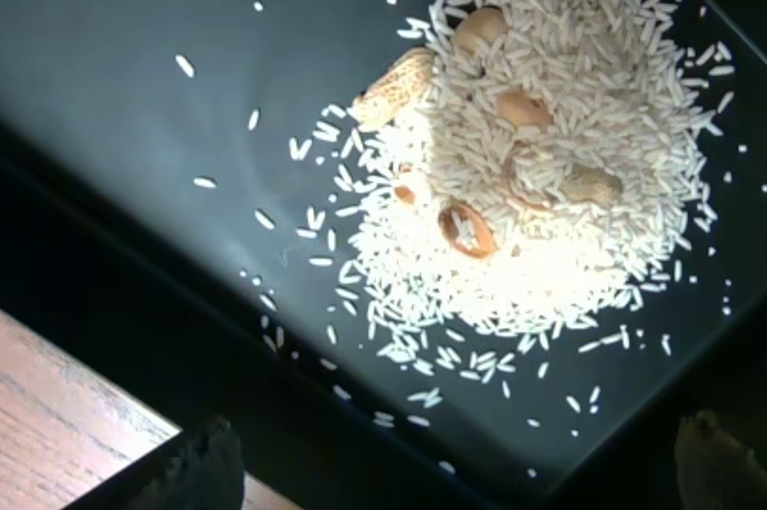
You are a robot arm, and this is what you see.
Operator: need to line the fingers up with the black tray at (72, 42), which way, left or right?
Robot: Left.
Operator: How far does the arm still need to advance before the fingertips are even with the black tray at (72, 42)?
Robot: Approx. 0.104m.
